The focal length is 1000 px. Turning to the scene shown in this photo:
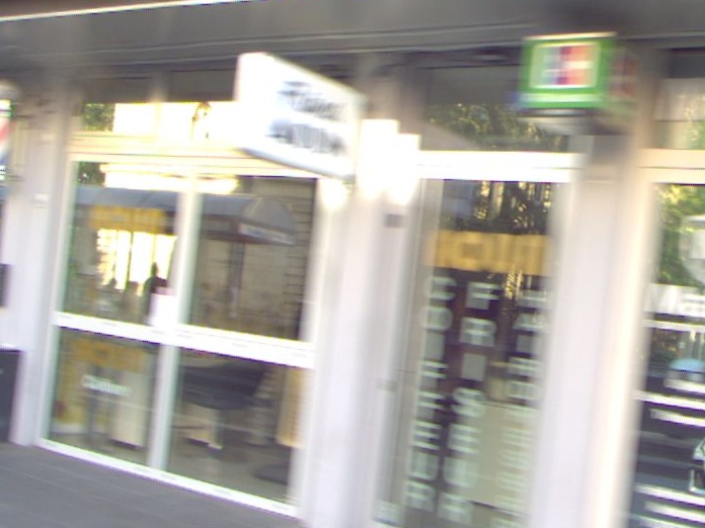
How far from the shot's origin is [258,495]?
743 cm

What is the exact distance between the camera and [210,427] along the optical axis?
9337 millimetres

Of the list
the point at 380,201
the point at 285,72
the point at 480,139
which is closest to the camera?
the point at 285,72

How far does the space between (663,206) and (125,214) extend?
504 centimetres

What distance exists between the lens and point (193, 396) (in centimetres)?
935

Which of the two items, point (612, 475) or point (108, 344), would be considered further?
point (108, 344)

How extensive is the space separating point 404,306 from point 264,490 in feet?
6.98

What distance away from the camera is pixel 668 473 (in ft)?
39.7

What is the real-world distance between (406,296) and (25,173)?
389cm

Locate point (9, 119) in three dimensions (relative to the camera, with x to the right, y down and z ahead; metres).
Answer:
(-2.72, -1.09, 8.68)

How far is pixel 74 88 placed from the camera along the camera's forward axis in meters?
8.46

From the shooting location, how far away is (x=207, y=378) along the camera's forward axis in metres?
8.51

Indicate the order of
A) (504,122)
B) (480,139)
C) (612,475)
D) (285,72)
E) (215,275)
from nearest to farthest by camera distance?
1. (612,475)
2. (285,72)
3. (504,122)
4. (480,139)
5. (215,275)

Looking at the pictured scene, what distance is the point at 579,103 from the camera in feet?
16.1

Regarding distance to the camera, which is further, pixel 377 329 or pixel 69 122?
pixel 69 122

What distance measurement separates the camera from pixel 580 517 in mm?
5223

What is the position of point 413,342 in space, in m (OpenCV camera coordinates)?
(0.41, 0.51, 6.66)

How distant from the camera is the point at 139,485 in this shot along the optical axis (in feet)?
24.3

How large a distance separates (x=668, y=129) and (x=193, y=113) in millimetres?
4876

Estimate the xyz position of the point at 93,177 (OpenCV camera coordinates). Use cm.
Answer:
(-208, -66, 865)

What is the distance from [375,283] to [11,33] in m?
3.64

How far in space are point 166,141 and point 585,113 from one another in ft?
12.6

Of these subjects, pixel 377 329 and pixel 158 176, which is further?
pixel 158 176
